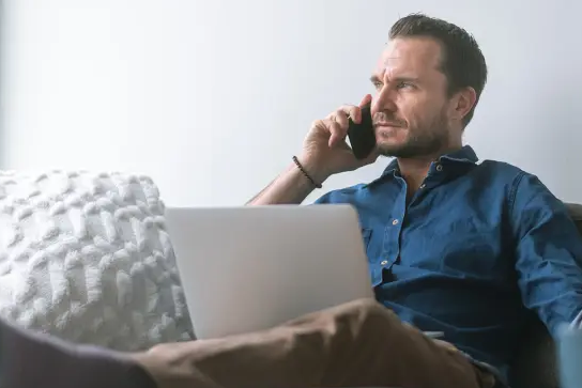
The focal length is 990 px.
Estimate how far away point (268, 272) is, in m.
1.273
